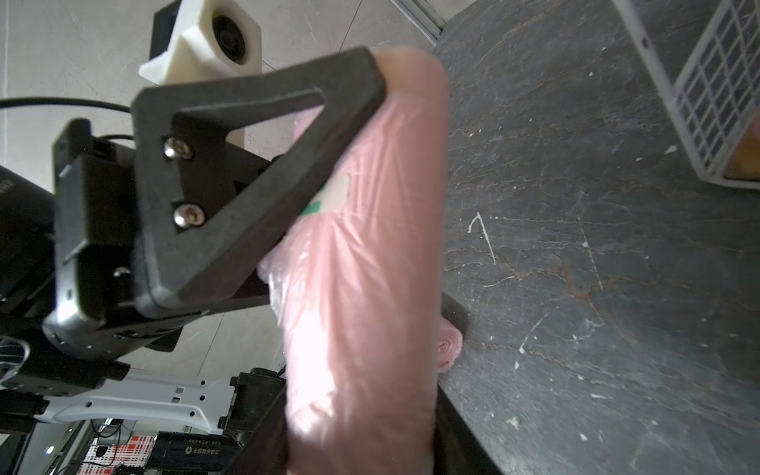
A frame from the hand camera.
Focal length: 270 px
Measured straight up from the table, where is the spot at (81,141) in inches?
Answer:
11.1 in
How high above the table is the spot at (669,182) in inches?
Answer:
0.0 in
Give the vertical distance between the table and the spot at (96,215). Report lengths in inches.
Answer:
10.5 in
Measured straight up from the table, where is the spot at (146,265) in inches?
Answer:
9.9 in
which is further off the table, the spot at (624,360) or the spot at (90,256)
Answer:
the spot at (90,256)
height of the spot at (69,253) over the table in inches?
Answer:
10.6 in
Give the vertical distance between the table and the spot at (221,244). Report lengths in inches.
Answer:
9.3 in
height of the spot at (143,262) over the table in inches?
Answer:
9.9 in
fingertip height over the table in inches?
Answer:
6.9 in
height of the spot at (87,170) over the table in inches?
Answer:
10.8 in
